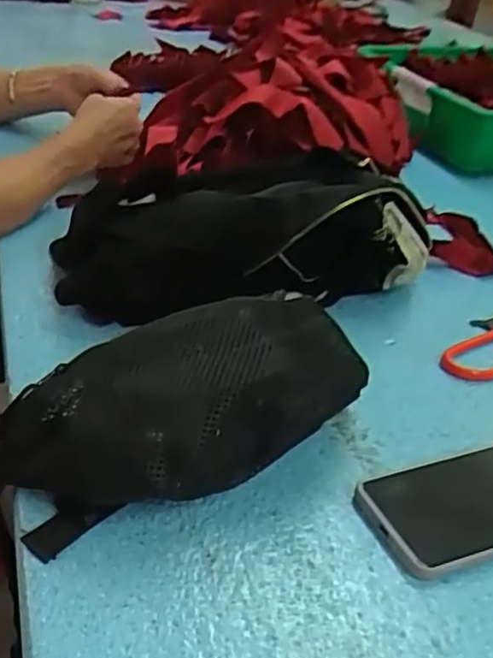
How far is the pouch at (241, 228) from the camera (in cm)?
62.0
